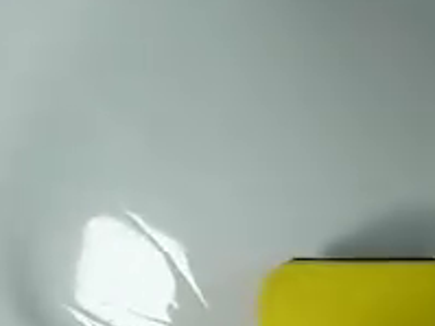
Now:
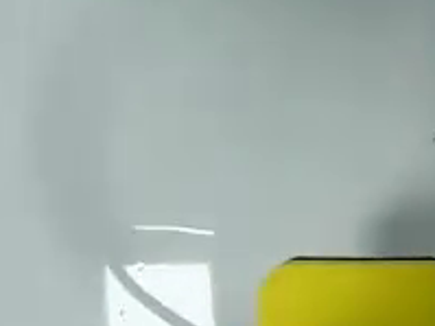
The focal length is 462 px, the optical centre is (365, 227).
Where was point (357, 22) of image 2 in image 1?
out of view
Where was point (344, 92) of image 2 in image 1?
out of view
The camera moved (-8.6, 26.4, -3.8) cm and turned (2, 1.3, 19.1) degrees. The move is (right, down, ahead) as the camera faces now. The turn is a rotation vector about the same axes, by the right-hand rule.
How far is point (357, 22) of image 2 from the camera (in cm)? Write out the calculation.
In image 1: out of view, so can't triangulate
Estimated depth: about 17.8 cm
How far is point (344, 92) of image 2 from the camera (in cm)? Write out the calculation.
In image 1: out of view, so can't triangulate
Estimated depth: about 17.8 cm
